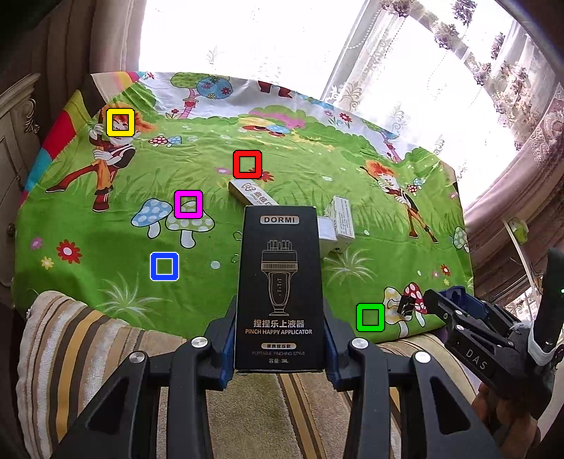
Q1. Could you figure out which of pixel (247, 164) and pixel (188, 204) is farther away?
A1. Pixel (247, 164)

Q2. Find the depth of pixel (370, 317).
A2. 23.5 cm

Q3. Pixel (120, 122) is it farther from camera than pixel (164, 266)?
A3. Yes

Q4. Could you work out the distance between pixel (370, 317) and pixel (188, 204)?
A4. 26.2 cm

